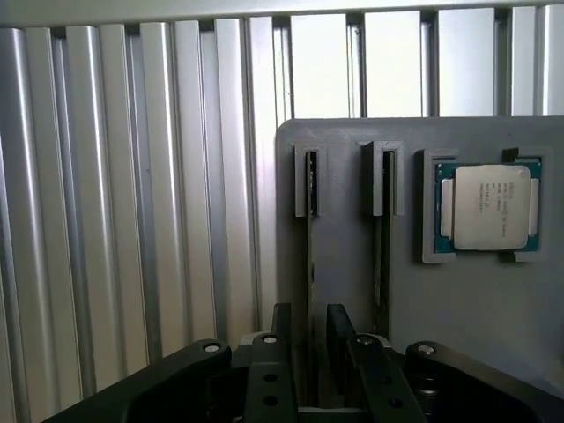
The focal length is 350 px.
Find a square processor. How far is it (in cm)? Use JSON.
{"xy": [486, 211], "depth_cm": 17.0}
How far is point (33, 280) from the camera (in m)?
0.196
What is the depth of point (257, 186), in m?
0.191
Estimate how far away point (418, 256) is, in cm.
18.6
